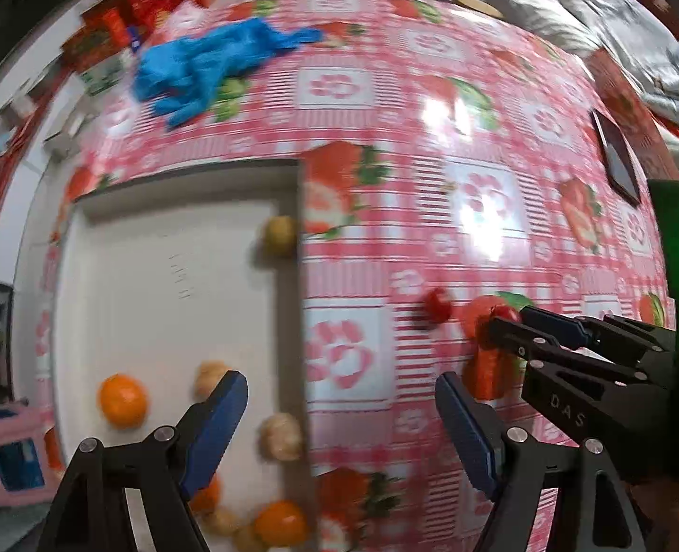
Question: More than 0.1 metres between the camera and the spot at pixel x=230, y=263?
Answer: yes

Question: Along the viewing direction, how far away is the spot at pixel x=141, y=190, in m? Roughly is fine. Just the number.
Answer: 0.18

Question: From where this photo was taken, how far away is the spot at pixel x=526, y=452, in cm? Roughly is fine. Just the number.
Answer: 6

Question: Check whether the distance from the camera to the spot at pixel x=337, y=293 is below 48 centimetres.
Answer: yes

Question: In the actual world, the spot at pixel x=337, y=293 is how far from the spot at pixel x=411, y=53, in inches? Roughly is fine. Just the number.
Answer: 12

